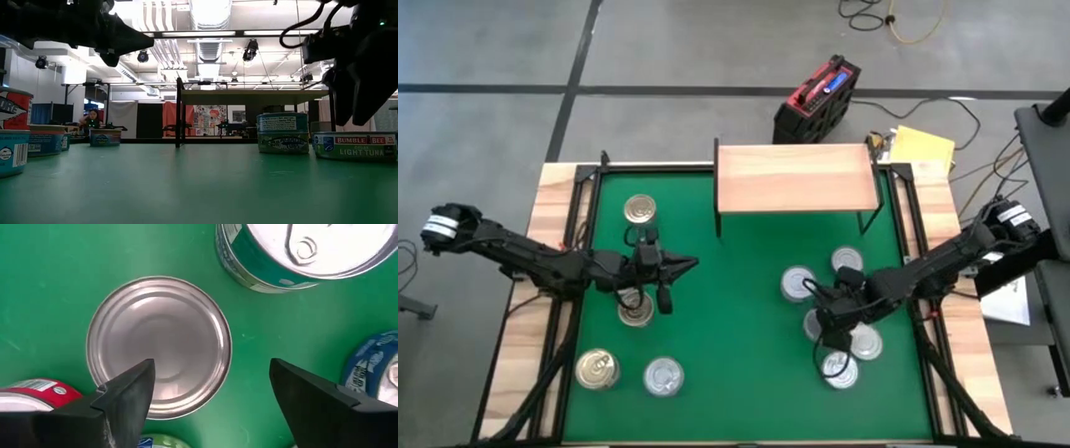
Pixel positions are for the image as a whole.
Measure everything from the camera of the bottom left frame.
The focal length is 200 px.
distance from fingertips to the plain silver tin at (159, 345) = 46 mm
